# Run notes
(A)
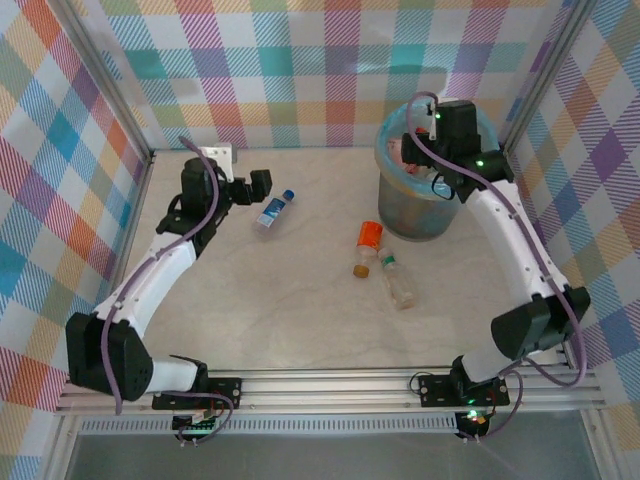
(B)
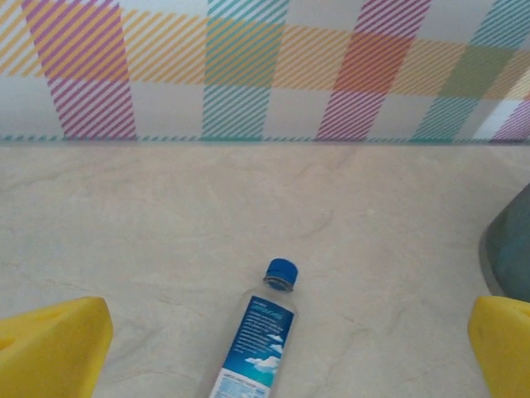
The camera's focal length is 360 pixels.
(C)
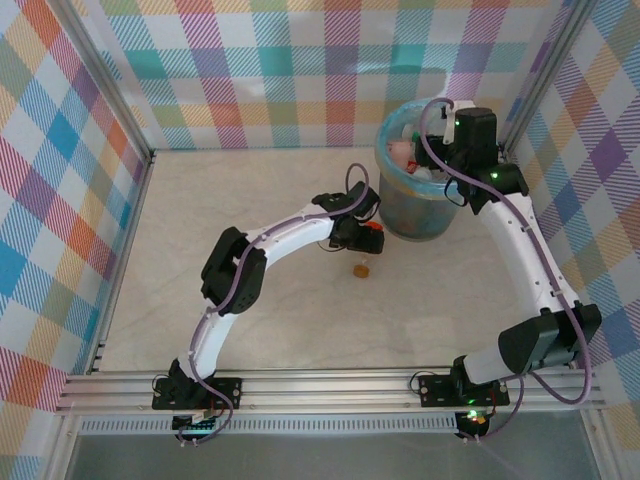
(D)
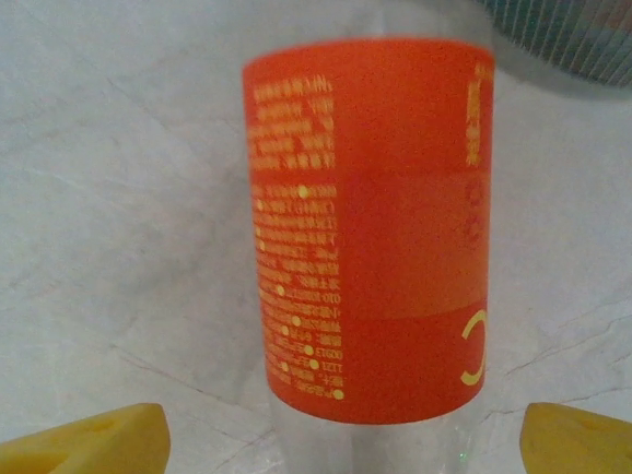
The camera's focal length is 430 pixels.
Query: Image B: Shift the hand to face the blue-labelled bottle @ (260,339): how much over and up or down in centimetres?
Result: 2.2 left; 16.9 down
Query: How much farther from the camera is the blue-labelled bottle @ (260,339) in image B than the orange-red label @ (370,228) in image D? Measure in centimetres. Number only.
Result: 20.7
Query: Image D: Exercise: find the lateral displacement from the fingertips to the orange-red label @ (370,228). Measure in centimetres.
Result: 0.5 right
